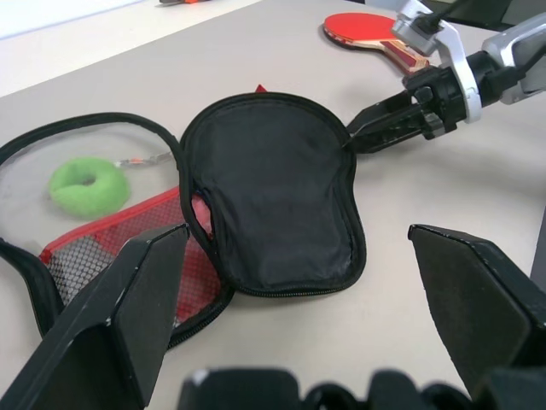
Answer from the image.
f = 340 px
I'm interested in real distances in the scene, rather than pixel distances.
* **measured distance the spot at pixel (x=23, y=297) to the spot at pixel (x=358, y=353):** 0.228 meters
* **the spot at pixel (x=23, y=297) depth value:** 0.225 meters
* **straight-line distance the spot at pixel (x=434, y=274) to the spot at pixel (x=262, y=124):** 0.292 meters
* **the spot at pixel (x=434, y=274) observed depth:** 0.091 meters
